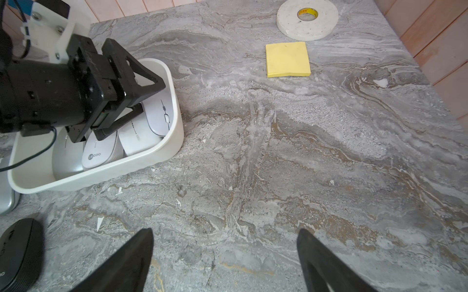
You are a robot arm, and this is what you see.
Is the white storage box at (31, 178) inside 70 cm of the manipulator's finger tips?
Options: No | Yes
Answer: Yes
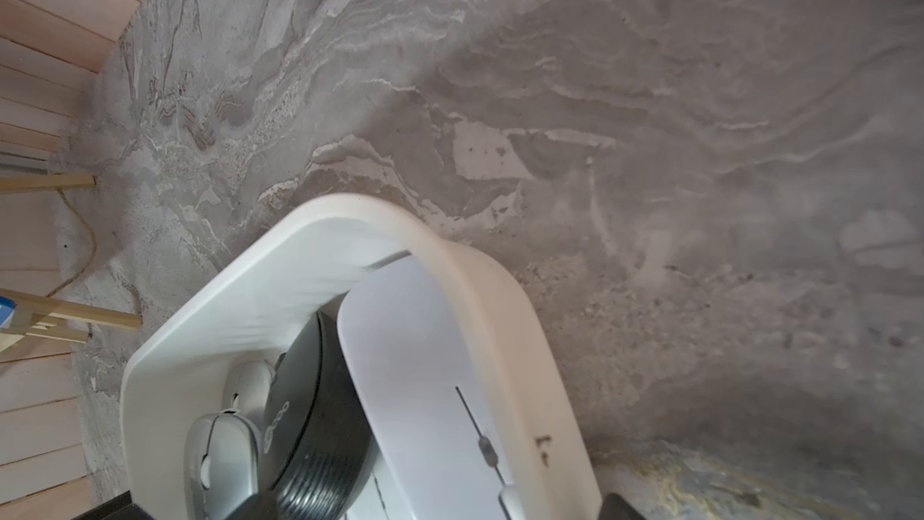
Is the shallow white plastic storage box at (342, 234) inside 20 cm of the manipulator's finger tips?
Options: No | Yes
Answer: Yes
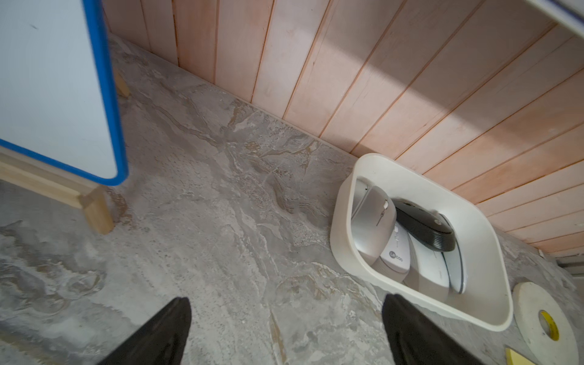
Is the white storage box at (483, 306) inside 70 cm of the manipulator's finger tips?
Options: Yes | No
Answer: Yes
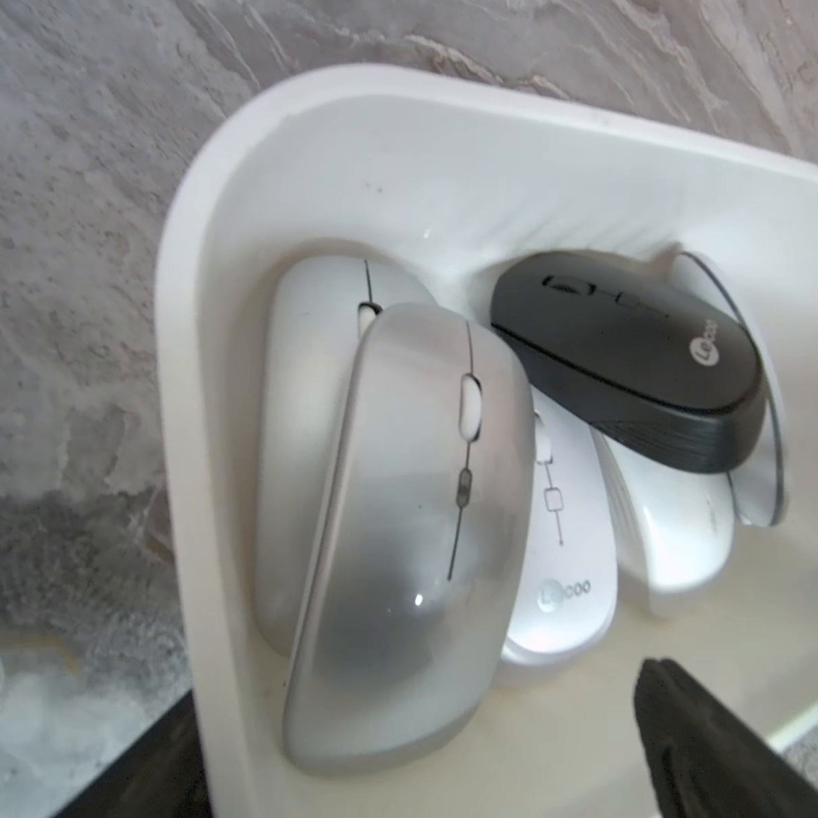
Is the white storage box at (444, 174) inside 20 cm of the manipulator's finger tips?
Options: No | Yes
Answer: Yes
